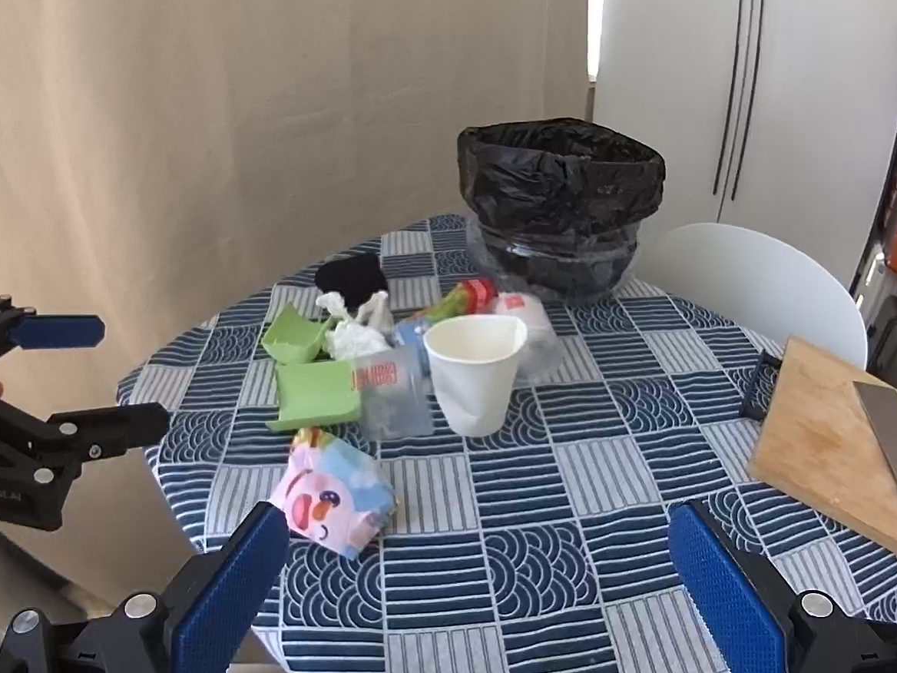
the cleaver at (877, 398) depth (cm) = 40
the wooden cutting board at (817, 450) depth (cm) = 36
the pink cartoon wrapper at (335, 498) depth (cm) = 32
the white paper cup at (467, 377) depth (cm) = 36
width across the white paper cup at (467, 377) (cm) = 6
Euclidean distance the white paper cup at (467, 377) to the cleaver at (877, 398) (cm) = 48
